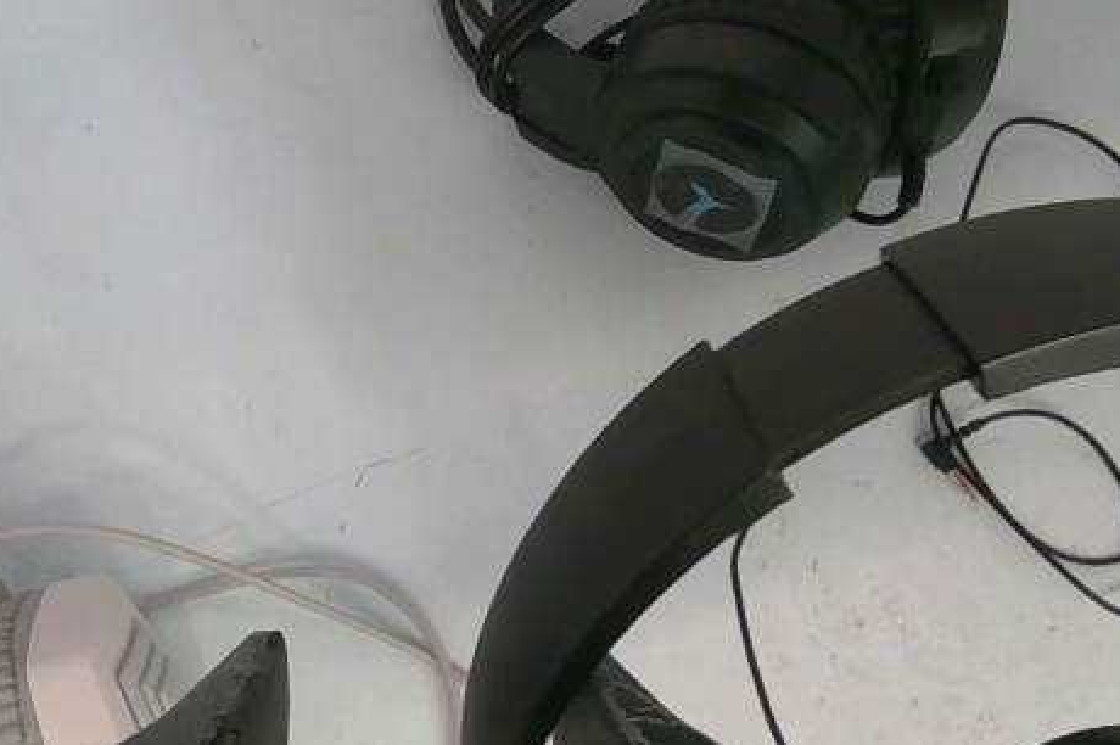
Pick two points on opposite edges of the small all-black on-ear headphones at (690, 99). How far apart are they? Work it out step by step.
True size ≈ 17.1 cm
Edge pixels: (488, 99), (984, 99)
Apparent size = 984 - 488 = 496 px
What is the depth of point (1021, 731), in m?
0.391
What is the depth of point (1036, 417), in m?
0.408
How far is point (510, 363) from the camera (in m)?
0.409
